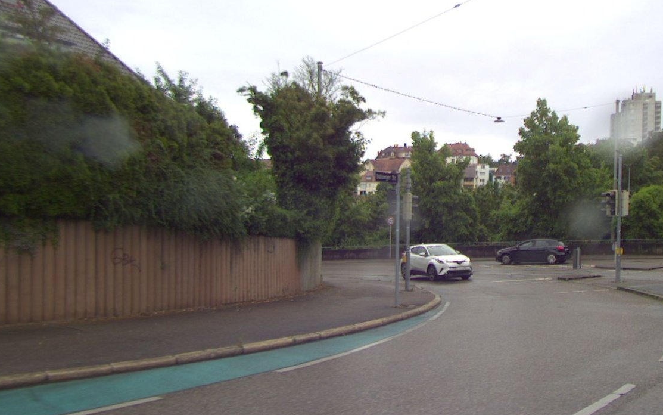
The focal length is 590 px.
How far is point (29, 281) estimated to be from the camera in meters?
9.78

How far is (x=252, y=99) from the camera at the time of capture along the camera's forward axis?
1700 centimetres

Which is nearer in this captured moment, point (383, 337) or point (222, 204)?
point (383, 337)

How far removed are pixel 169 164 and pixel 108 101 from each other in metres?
1.62

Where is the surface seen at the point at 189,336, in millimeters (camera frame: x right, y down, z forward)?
(-2044, 1822, 8865)

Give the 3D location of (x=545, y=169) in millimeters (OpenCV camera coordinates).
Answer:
(13944, -2388, 36827)

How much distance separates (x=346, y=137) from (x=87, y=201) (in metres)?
8.83

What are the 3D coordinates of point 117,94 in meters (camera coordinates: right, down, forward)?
(-3.51, -1.79, 10.40)

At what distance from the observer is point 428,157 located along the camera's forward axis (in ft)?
145

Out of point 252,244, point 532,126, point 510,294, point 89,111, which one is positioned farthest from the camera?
point 532,126

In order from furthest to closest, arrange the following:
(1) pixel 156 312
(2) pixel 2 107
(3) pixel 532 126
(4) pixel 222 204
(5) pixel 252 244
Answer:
(3) pixel 532 126 → (5) pixel 252 244 → (4) pixel 222 204 → (1) pixel 156 312 → (2) pixel 2 107

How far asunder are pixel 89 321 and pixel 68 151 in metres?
2.65

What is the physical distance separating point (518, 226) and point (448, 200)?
5568 millimetres

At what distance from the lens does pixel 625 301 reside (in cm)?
1315

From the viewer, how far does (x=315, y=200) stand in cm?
1726

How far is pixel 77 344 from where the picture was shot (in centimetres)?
826

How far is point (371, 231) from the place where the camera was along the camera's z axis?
4792 cm

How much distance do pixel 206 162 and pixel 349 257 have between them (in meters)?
32.6

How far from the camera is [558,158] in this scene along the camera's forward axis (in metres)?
35.9

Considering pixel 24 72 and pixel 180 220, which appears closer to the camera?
pixel 24 72

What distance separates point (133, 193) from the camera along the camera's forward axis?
1085 cm

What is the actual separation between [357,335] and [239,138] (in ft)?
55.4

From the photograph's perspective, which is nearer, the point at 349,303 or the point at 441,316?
the point at 441,316
